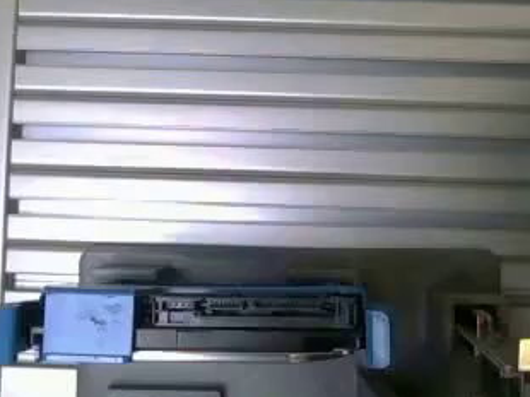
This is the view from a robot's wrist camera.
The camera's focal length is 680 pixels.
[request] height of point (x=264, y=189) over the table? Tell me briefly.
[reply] It's 0.0 inches up.
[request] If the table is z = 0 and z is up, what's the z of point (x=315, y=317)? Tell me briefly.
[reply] Its height is 6.1 inches.
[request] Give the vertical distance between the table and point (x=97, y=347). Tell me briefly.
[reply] It's 6.4 inches up.
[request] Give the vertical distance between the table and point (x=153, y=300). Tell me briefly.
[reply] It's 6.1 inches up.
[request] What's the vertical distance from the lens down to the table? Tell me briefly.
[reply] It's 13.8 inches up.
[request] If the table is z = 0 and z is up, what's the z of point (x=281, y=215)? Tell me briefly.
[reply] Its height is 0.0 inches.
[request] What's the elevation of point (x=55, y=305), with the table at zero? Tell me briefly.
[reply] Its height is 6.4 inches.
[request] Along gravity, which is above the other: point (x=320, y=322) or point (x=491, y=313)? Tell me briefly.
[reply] It's point (x=320, y=322).
